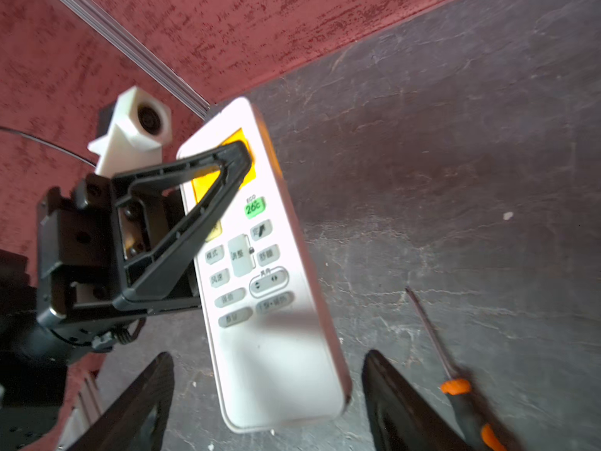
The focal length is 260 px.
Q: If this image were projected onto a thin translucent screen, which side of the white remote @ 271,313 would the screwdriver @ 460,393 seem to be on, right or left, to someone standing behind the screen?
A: Left.
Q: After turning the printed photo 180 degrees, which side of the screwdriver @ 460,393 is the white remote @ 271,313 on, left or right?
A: Right.
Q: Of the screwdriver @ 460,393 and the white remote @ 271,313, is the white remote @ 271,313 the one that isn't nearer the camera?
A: No.
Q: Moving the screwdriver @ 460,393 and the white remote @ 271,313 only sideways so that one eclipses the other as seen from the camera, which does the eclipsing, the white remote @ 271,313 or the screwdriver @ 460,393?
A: The white remote.
